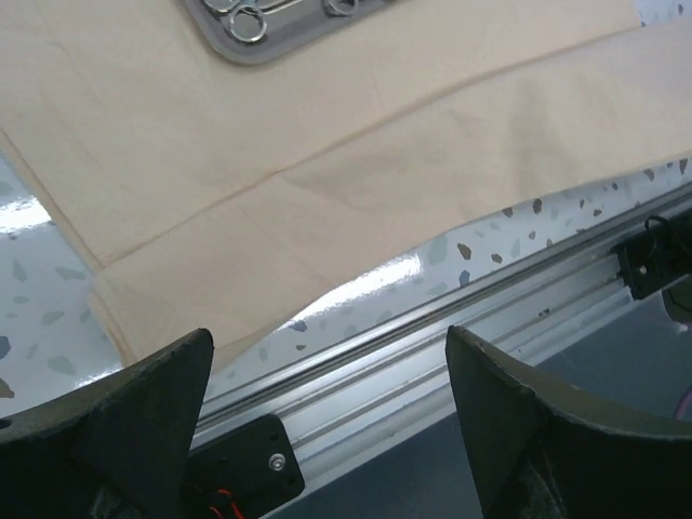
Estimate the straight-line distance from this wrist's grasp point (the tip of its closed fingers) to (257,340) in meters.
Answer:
0.194

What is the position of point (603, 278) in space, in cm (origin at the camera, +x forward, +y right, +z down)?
(47.0, 28.2, 1.7)

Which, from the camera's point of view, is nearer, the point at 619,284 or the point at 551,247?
the point at 551,247

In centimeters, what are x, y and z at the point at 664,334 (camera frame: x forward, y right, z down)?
(50.4, 37.7, 8.7)

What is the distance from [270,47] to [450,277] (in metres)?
0.251

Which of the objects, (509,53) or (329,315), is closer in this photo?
(329,315)

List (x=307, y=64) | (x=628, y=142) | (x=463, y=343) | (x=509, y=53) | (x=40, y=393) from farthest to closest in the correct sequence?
(x=509, y=53) → (x=628, y=142) → (x=307, y=64) → (x=40, y=393) → (x=463, y=343)

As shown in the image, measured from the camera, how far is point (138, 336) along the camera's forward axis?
302mm

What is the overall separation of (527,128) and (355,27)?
170 mm

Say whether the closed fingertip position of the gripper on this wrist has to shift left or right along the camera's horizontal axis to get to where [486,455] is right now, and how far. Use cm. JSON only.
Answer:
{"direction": "right", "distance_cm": 4.2}

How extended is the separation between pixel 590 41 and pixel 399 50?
0.242 meters

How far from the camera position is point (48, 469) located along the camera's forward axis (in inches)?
2.58

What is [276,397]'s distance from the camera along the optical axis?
33.9 centimetres

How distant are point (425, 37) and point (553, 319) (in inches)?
12.15

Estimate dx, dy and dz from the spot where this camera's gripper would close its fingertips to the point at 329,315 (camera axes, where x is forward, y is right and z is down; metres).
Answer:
(0.207, -0.012, 0.019)

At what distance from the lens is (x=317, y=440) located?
1.151 ft

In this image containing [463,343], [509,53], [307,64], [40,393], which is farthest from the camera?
[509,53]

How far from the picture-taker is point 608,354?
0.470 metres

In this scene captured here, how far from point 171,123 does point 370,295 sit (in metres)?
0.207

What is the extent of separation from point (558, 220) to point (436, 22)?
235 mm

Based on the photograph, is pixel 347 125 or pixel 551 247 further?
pixel 551 247

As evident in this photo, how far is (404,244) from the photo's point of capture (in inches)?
14.71

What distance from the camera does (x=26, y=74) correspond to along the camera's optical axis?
27.5 centimetres

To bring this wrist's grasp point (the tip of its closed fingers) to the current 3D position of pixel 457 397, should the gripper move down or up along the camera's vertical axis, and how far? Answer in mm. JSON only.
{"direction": "down", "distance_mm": 18}

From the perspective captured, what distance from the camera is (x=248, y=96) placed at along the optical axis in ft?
1.072

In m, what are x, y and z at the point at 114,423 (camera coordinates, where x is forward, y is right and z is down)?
(0.084, -0.048, 0.032)

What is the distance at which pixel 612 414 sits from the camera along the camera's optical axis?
0.072m
